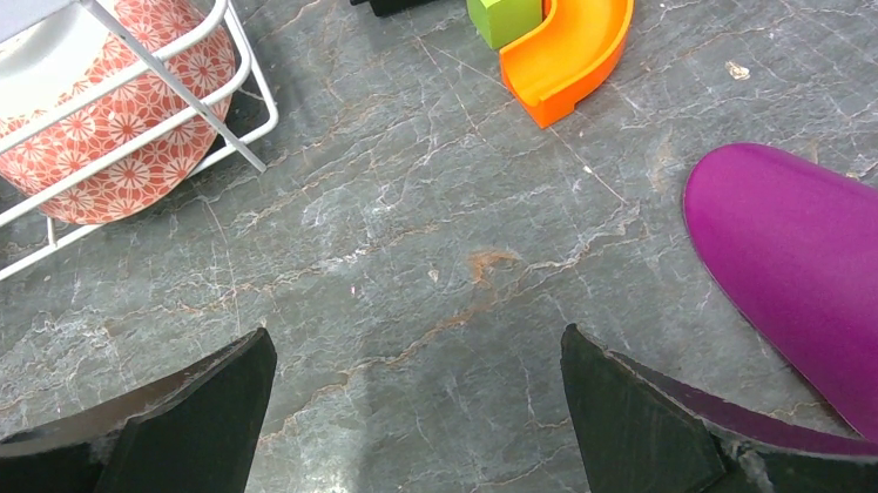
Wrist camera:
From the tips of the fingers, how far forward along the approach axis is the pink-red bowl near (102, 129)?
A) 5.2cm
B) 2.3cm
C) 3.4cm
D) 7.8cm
D) 7.8cm

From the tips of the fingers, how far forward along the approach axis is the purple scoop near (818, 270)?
1.3cm

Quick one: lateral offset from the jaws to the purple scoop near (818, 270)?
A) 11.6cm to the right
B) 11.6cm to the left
A) 11.6cm to the right

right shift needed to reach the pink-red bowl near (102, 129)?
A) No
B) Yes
A) No

